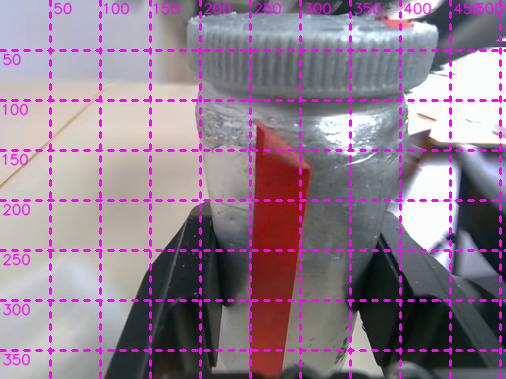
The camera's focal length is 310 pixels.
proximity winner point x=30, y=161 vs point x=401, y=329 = Point x=401, y=329
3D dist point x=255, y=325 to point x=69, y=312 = 18.4 centimetres
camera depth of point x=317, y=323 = 7.5 centimetres
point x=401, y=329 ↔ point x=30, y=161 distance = 42.7 centimetres
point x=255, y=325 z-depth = 7.2 centimetres
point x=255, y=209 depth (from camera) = 5.9 centimetres
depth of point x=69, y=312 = 20.3 centimetres
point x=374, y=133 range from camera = 5.7 centimetres
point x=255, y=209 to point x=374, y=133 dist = 2.6 centimetres
